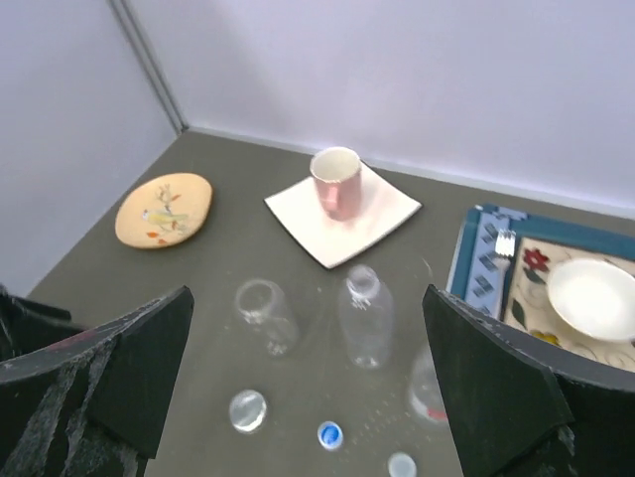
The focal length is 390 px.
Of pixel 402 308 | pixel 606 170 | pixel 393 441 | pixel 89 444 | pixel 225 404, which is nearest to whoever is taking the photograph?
pixel 89 444

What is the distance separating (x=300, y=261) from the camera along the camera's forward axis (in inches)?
26.67

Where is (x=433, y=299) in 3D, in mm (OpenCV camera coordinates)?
(41, 21, 139)

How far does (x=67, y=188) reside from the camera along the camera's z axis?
0.79 meters

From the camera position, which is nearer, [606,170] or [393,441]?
[393,441]

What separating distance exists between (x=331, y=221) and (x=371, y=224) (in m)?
0.07

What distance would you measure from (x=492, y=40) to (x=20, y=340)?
0.68 m

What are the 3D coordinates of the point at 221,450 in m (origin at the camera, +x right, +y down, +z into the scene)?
(-0.126, 0.276, 0.509)

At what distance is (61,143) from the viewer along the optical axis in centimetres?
75.2

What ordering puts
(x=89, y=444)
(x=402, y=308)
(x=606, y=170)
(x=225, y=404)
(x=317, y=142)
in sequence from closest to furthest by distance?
(x=89, y=444), (x=225, y=404), (x=402, y=308), (x=606, y=170), (x=317, y=142)

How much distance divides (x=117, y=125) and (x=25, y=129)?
0.630 ft

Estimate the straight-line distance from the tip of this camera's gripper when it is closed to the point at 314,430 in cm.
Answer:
42.6

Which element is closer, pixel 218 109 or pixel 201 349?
pixel 201 349

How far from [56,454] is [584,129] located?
2.421 ft

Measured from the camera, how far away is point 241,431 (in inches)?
20.47

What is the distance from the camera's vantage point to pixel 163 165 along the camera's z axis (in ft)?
2.96

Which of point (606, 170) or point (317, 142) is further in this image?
point (317, 142)

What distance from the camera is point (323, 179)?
669mm

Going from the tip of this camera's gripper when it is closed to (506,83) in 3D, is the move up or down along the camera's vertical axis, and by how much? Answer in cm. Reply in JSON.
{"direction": "up", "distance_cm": 26.6}

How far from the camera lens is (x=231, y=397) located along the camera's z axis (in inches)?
21.68

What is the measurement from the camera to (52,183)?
756mm

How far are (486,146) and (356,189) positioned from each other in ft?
0.84

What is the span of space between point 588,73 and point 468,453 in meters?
0.63

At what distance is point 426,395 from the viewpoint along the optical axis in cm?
41.0

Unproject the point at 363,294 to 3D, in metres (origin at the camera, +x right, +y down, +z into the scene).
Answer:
(0.048, 0.055, 0.403)

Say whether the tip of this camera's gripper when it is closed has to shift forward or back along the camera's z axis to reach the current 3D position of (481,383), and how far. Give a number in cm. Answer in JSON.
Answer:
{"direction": "back", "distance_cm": 5.0}

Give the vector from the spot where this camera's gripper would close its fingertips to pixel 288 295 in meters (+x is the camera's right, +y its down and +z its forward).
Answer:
(-0.044, 0.068, 0.491)
